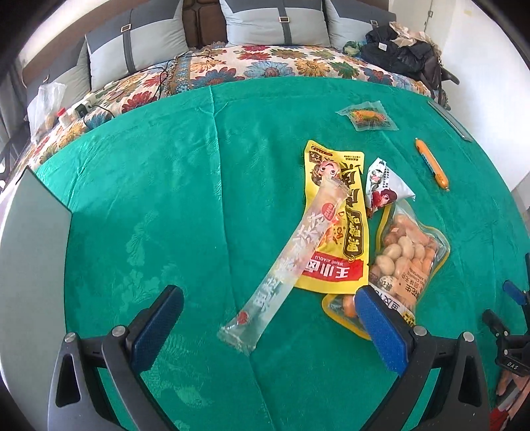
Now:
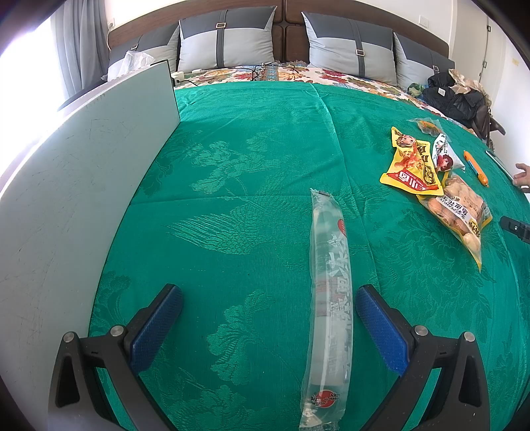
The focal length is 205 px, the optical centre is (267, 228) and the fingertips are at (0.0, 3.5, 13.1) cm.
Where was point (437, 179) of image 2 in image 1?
[366, 240]
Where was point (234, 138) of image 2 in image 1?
[115, 244]
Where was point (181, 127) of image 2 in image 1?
[73, 224]
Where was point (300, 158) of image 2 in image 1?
[178, 268]
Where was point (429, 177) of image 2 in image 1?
[355, 238]
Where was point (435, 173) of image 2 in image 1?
[366, 224]
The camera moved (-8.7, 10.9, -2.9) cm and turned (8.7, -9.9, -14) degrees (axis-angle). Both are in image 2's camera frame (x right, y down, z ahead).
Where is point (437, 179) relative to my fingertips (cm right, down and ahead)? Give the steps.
Match in image 1: (366, 240)
Lens distortion: too large to triangulate
Estimated depth ≈ 16.2 cm
Right of the camera ≈ 18.6 cm
Down from the camera ≈ -5.3 cm
Offset = (right, down, depth) - fingertips = (18.6, -5.3, 16.2) - (0.0, 3.5, 13.1) = (18.6, -8.8, 3.1) cm
Between the fingers? no
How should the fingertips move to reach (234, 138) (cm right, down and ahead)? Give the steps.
Match in image 1: (115, 244)
Lens distortion: large, but it has little effect on this depth
Without the rotation = (115, 244) rotated by (-8.7, 9.9, 14) degrees = (160, 242)
Disparity in y = 242 - 138 = 104 px
Pixels from centre = 242 - 228 = 14 px
Depth = (focal length × move down - pixels from centre × move ahead) / disparity = (205 × 10.9 - 14 × (-2.9)) / 104 = (2234.5 - (-40.6)) / 104 = 2275.1 / 104 = 21.9 cm
Right of the camera ≈ -3.8 cm
Down from the camera ≈ -10.3 cm
Offset = (right, down, depth) - fingertips = (-3.8, -10.3, 21.9) - (0.0, 3.5, 13.1) = (-3.8, -13.8, 8.8) cm
Between the fingers? no
